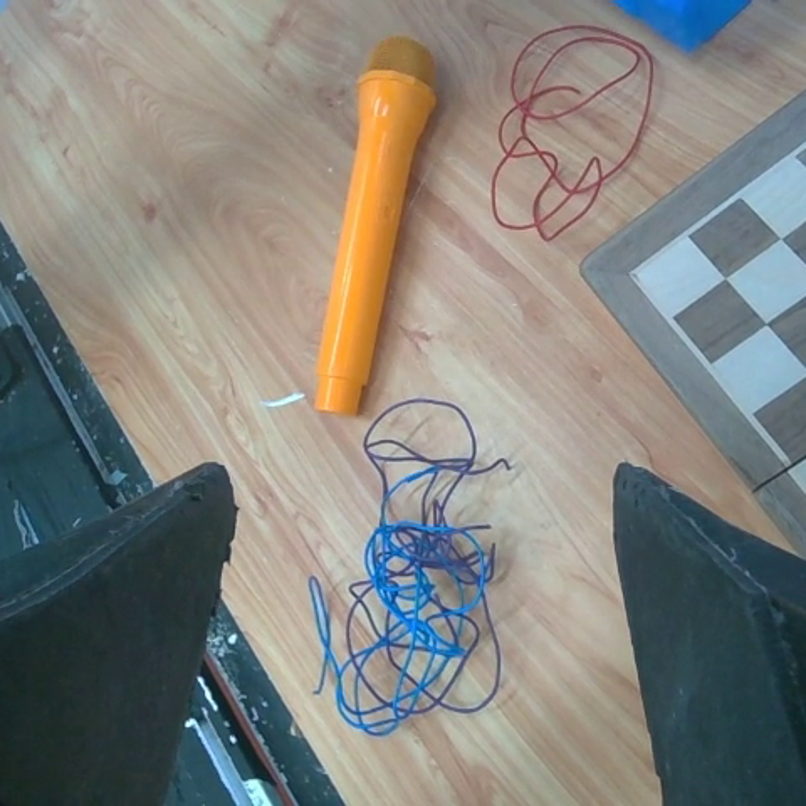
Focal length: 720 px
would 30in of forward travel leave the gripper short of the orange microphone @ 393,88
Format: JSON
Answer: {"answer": false}
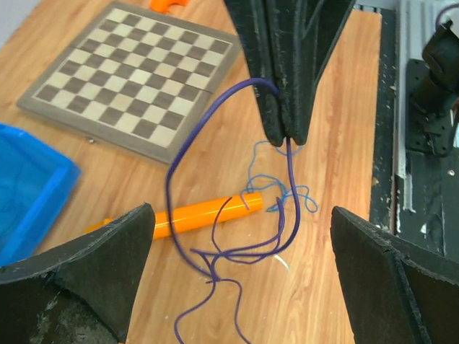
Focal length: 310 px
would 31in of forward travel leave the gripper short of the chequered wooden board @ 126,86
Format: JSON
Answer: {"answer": false}
